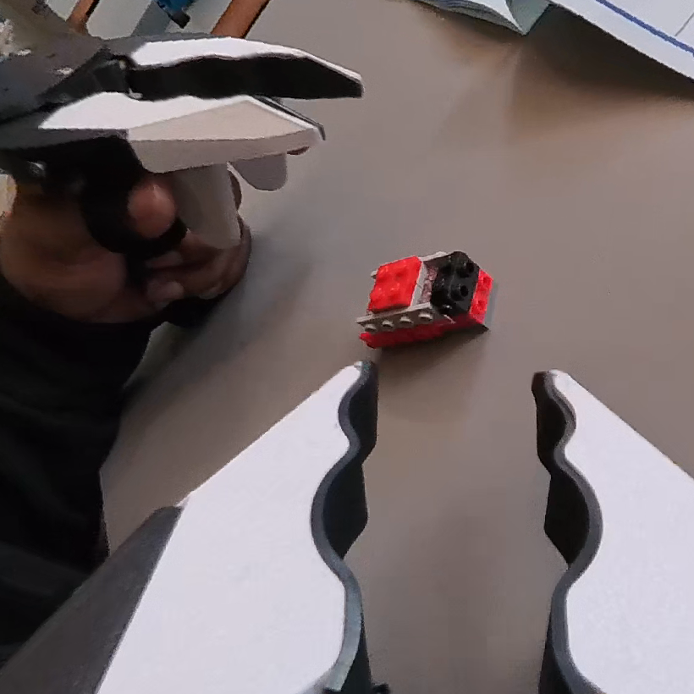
Query: Depth-wise, pixel (267, 353) or pixel (613, 405): which comes first?
Result: pixel (613, 405)
Query: Which sits further from the lens, pixel (334, 71) or pixel (546, 356)?
Result: pixel (334, 71)
Query: Depth of pixel (228, 236) from the viewer? Measure in metres. Just the number.
Result: 0.296
Query: What's the length of the vector from pixel (613, 405) to pixel (546, 356)? Measure in metres. Just the number.
Result: 0.029
Query: how far away is pixel (267, 353) from pixel (228, 236)
Measure in metres. Just the number.
Result: 0.050
